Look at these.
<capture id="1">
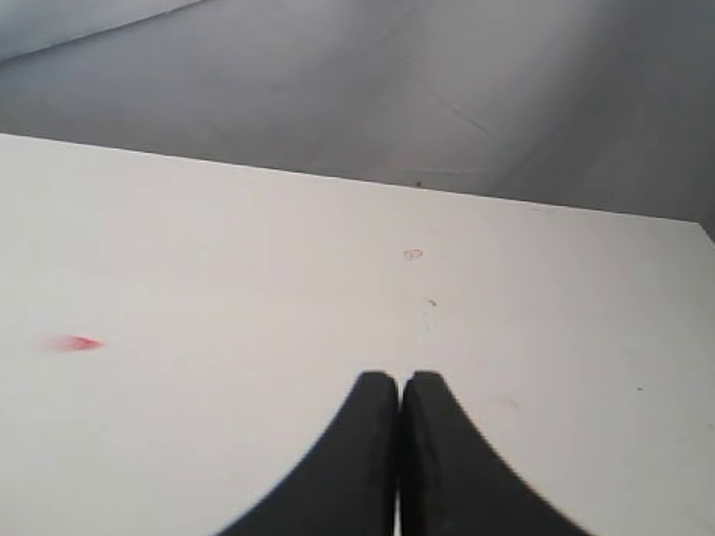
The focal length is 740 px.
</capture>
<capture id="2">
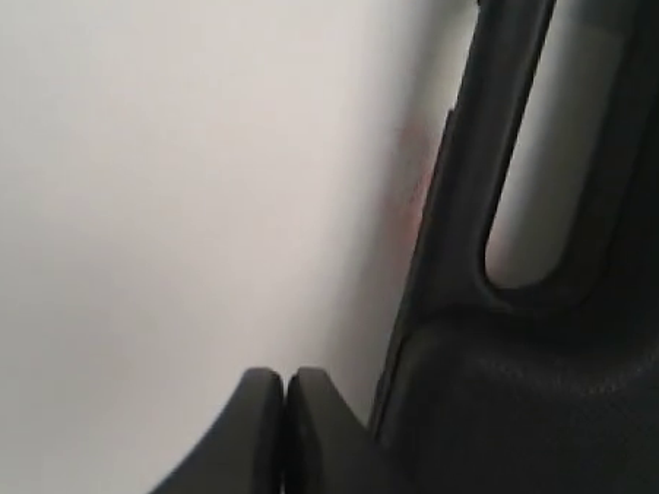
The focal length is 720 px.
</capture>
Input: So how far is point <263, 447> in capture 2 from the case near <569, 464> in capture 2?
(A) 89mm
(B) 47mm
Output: A
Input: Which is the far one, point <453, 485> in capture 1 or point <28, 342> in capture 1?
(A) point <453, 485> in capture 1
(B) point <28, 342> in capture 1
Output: B
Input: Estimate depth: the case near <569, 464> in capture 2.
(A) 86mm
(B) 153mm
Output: B
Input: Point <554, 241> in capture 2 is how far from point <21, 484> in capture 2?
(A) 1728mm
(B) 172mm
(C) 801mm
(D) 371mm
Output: B
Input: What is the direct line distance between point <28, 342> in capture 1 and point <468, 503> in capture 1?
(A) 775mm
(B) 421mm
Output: B
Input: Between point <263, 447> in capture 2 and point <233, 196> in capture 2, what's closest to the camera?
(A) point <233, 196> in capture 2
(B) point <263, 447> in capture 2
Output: B
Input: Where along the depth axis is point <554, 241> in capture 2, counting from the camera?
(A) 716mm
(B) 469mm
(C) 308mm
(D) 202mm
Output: D
